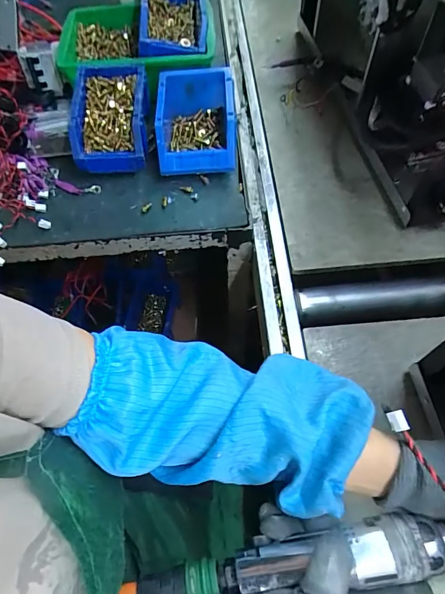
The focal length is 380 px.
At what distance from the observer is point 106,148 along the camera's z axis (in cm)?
54.3

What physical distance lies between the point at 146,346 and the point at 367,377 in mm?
279

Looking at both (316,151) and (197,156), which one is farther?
(316,151)

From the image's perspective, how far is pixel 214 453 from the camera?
0.272 metres

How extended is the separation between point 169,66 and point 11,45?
28.1 cm

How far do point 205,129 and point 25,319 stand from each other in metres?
0.462

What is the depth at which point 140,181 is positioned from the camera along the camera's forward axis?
0.570 m

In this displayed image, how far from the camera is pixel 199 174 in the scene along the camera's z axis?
556 mm

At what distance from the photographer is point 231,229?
52.1 cm

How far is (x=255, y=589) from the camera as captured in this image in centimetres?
25.9

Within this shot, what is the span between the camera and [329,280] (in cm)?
51.6

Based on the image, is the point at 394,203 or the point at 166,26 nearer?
the point at 394,203

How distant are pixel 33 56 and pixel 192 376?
62.4 centimetres

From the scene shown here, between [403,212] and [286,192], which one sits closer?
[403,212]

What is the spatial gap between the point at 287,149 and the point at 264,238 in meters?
0.185

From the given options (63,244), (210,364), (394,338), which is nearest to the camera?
(210,364)

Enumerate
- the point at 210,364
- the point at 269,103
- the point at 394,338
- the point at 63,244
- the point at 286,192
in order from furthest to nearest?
the point at 269,103, the point at 286,192, the point at 63,244, the point at 394,338, the point at 210,364

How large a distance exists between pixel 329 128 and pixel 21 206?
499 millimetres

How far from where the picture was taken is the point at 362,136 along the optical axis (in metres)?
0.583

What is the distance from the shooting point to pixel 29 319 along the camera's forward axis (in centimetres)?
24.3

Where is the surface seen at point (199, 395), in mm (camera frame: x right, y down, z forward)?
(-17, 74, 279)

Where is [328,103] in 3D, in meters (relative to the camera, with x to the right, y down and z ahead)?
(0.177, -0.325, 0.663)

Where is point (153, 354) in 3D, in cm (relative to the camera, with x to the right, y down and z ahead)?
(-5.1, 4.3, 27.6)
